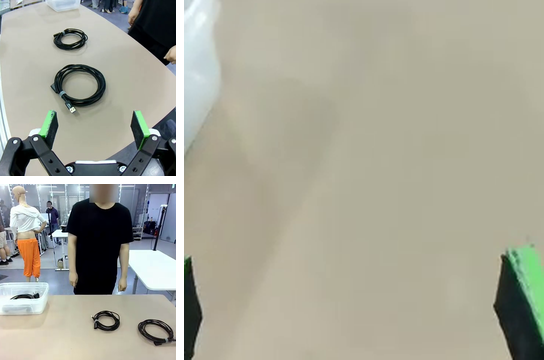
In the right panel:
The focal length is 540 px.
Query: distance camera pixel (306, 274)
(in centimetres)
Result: around 37.5 centimetres
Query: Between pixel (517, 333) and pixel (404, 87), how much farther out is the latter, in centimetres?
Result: around 34.0 centimetres
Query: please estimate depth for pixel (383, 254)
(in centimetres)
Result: around 38.1 centimetres
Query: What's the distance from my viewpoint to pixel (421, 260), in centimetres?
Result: around 37.7 centimetres
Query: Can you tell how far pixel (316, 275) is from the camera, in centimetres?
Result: around 37.5 centimetres
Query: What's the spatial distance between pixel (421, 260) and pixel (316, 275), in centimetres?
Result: around 7.5 centimetres
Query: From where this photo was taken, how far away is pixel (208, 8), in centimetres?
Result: around 37.8 centimetres
